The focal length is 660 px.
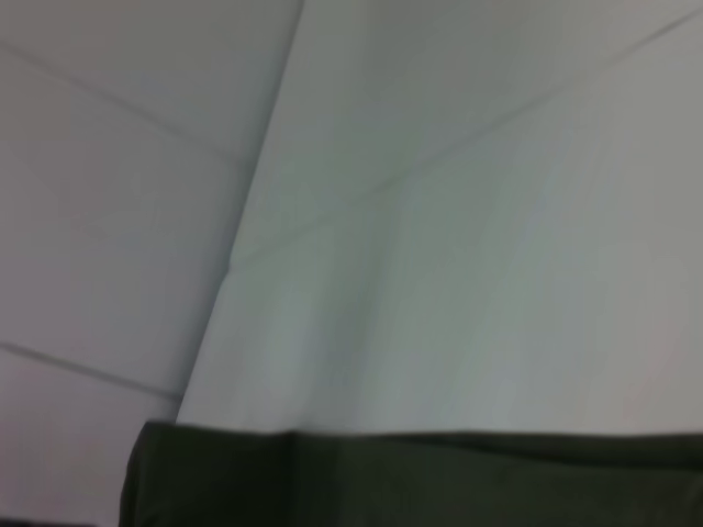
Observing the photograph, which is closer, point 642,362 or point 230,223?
point 642,362

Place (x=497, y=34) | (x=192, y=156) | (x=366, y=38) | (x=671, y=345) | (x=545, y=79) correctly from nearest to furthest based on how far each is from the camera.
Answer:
(x=671, y=345) → (x=545, y=79) → (x=497, y=34) → (x=366, y=38) → (x=192, y=156)

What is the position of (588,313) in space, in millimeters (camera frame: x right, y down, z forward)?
(126, 27, 367)

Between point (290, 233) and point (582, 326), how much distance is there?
0.506 meters

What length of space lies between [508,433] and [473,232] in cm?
16.0

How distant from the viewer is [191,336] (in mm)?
984

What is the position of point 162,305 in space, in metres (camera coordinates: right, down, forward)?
(-0.285, 0.060, 0.970)

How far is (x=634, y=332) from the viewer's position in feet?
1.102

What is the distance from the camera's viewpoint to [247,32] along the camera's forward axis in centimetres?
114.9

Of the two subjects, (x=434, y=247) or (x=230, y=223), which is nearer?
(x=434, y=247)

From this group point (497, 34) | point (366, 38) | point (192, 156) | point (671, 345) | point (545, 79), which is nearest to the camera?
point (671, 345)

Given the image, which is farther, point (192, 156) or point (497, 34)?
point (192, 156)

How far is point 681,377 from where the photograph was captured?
1.000 ft

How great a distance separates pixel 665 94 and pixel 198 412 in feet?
2.190

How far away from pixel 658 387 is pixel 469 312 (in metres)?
0.159

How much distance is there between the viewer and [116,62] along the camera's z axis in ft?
3.320

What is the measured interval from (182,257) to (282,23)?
1.568 feet

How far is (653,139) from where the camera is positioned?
37.7 cm

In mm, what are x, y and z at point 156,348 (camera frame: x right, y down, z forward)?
(-287, 120, 952)

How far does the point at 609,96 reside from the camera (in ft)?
1.389

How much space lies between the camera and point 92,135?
3.179 feet

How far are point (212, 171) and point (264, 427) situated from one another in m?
0.522

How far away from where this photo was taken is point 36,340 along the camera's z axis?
87.3cm
